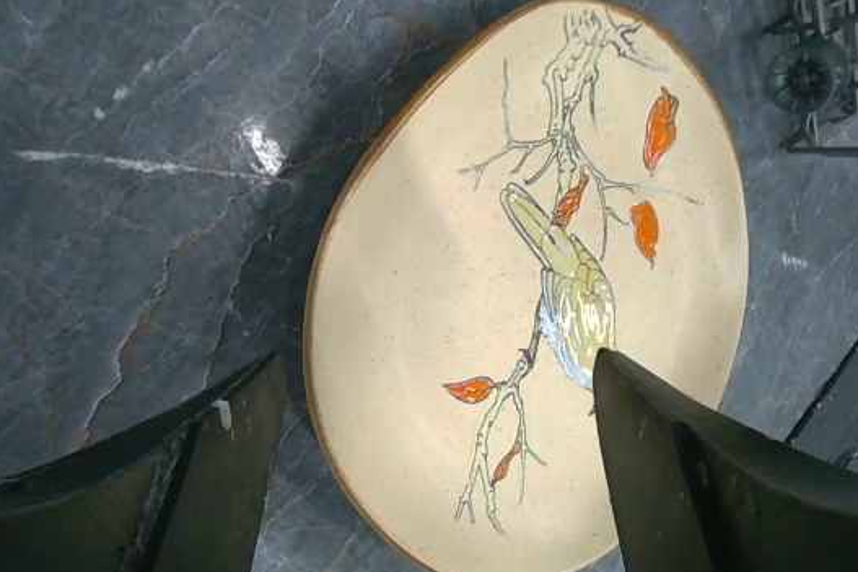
Question: Does the ray from the fingers go within 30 millimetres of the speckled cream plate at (542, 214)?
Answer: no

Question: Is the dish rack at (839, 72) sitting left or right of the fingertips?
Answer: right

Question: In the approach direction, what's the distance between the fingertips and the dish rack at (839, 72)? No need to be exact.
Answer: around 159 millimetres

